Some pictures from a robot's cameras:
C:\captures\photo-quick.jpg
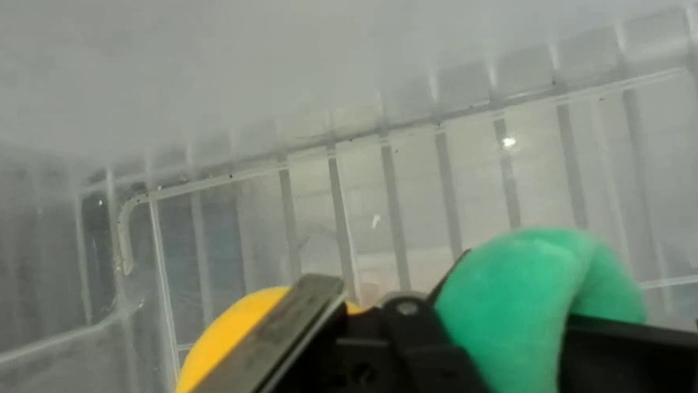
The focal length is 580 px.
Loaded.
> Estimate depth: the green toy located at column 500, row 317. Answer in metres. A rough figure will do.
0.12 m
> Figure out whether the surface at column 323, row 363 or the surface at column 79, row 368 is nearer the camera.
the surface at column 323, row 363
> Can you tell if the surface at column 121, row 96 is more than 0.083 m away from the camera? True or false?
true
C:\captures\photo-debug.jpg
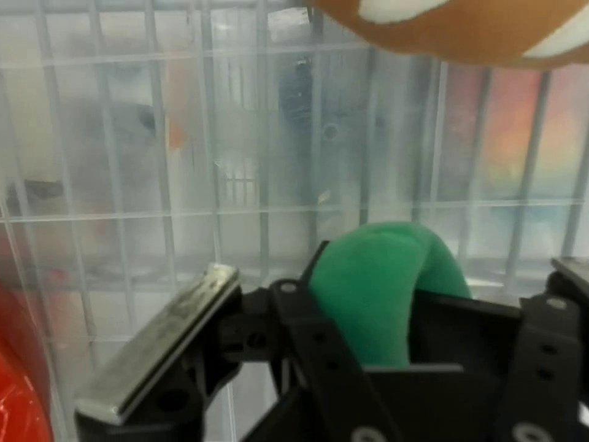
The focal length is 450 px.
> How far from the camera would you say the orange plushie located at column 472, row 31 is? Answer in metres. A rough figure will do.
0.12 m
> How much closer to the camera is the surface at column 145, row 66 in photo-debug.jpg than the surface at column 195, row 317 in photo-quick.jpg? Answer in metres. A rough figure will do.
0.07 m
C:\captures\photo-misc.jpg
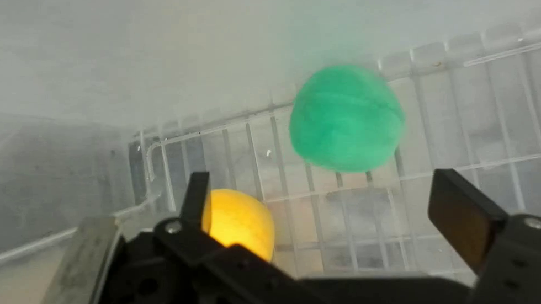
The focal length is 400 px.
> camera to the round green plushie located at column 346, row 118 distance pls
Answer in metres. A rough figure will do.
0.24 m
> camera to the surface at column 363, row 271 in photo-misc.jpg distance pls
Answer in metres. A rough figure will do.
0.28 m
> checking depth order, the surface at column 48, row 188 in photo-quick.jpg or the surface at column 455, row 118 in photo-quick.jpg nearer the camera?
the surface at column 455, row 118 in photo-quick.jpg
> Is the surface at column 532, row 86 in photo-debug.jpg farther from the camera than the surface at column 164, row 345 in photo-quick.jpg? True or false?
false
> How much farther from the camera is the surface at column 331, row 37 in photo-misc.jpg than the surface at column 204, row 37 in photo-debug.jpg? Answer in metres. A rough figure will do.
0.05 m
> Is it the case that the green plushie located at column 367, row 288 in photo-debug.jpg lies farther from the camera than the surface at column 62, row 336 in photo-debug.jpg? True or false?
false
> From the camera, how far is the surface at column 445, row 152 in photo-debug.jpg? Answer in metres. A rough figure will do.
0.18 m
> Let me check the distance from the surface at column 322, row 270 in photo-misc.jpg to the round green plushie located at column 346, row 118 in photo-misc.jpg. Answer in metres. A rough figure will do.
0.12 m
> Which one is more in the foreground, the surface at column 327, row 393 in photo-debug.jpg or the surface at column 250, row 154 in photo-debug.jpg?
the surface at column 327, row 393 in photo-debug.jpg
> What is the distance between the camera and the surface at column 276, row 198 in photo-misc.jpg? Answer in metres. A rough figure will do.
0.31 m
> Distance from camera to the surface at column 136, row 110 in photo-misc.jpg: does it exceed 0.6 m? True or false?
false
